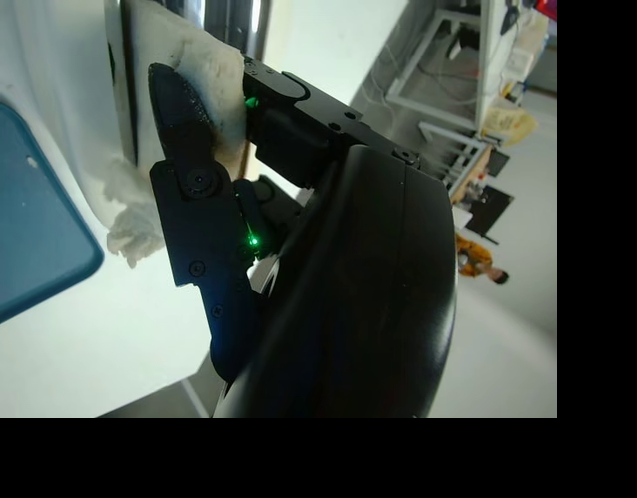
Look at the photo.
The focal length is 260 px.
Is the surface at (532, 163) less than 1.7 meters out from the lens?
No
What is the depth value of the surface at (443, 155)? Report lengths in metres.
3.51
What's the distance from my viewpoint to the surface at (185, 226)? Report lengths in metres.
0.08
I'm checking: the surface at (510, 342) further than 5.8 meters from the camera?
No
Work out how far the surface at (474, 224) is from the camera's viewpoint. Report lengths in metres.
3.31
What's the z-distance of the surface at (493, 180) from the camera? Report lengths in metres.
3.55
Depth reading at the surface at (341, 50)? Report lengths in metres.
0.45
